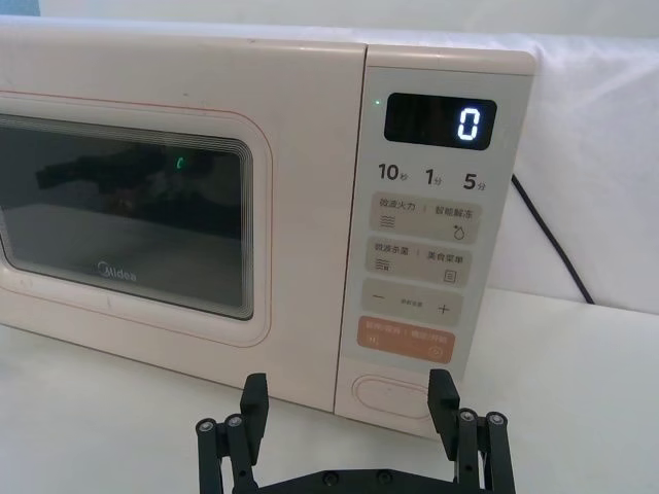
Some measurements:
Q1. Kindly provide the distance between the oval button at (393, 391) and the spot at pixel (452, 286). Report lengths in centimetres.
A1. about 8.5 centimetres

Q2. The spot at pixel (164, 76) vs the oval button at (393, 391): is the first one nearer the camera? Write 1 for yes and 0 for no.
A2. 1

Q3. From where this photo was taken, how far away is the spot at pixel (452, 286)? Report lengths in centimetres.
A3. about 22.5 centimetres

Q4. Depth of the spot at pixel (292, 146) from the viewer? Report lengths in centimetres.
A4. about 22.2 centimetres

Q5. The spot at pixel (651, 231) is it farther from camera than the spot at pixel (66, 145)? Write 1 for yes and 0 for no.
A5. 1

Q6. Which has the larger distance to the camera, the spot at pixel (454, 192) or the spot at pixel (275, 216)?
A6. the spot at pixel (275, 216)

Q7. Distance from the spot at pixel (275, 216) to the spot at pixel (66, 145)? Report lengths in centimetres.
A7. about 15.4 centimetres

